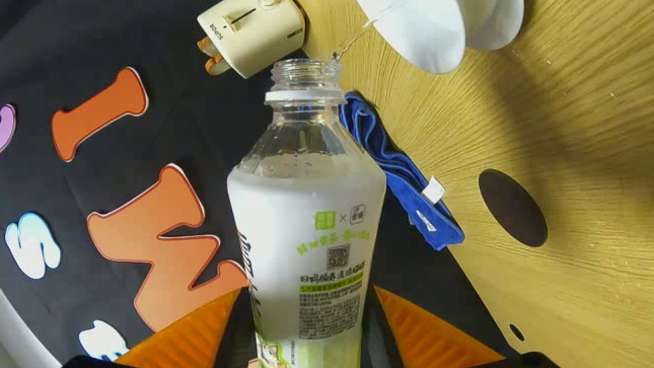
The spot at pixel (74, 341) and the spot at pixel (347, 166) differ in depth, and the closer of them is the spot at pixel (347, 166).
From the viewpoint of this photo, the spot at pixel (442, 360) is 9 cm away.
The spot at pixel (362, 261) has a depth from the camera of 11 cm.
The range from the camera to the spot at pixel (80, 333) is 59 cm.
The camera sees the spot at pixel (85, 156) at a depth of 61 cm.
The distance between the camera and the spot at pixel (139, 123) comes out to 62 cm.
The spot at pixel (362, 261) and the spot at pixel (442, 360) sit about 5 cm from each other.
